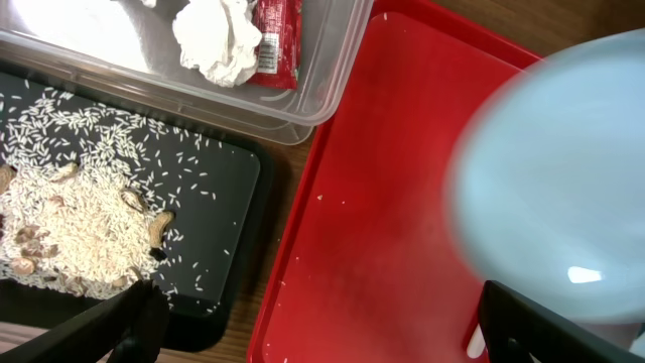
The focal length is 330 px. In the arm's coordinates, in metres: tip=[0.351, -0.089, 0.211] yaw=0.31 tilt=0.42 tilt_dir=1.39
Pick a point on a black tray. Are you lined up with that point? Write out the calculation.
Black tray: pixel (220, 228)
Going straight down, the gripper lands at: (273, 197)
Gap right in the picture ≈ -0.049 m
Gap up in the picture ≈ -0.028 m
Picture right, in the arm's axes = (cos(yaw), sin(yaw)) = (cos(0.31), sin(0.31)) = (0.952, 0.305)
Picture up, in the arm's axes = (-sin(yaw), cos(yaw)) = (-0.305, 0.952)
Move = gap right × picture right + gap up × picture up = -0.049 × (0.952, 0.305) + (-0.028) × (-0.305, 0.952) = (-0.038, -0.042) m
Goal = tip + move = (0.351, -0.089) + (-0.038, -0.042) = (0.313, -0.131) m
Length of the move = √((-0.038)² + (-0.042)²) = 0.057 m
Lined up (within 0.02 m)? 0.057 ≥ 0.02, so no
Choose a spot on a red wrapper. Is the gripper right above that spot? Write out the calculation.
Red wrapper: pixel (278, 23)
Going straight down, the gripper lands at: (273, 197)
Gap right in the picture ≈ 0.003 m
Gap up in the picture ≈ 0.151 m
Picture right, in the arm's axes = (cos(yaw), sin(yaw)) = (cos(0.31), sin(0.31)) = (0.952, 0.305)
Picture up, in the arm's axes = (-sin(yaw), cos(yaw)) = (-0.305, 0.952)
Move = gap right × picture right + gap up × picture up = 0.003 × (0.952, 0.305) + 0.151 × (-0.305, 0.952) = (-0.043, 0.145) m
Goal = tip + move = (0.351, -0.089) + (-0.043, 0.145) = (0.308, 0.056) m
Length of the move = √((-0.043)² + 0.145²) = 0.151 m
Lined up (within 0.02 m)? 0.151 ≥ 0.02, so no
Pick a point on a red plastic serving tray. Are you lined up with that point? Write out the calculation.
Red plastic serving tray: pixel (373, 292)
Going straight down, the gripper lands at: (273, 197)
Gap right in the picture ≈ 0.104 m
Gap up in the picture ≈ -0.104 m
Picture right, in the arm's axes = (cos(yaw), sin(yaw)) = (cos(0.31), sin(0.31)) = (0.952, 0.305)
Picture up, in the arm's axes = (-sin(yaw), cos(yaw)) = (-0.305, 0.952)
Move = gap right × picture right + gap up × picture up = 0.104 × (0.952, 0.305) + (-0.104) × (-0.305, 0.952) = (0.131, -0.067) m
Goal = tip + move = (0.351, -0.089) + (0.131, -0.067) = (0.482, -0.156) m
Length of the move = √(0.131² + (-0.067)²) = 0.147 m
Lined up (within 0.02 m)? 0.147 ≥ 0.02, so no
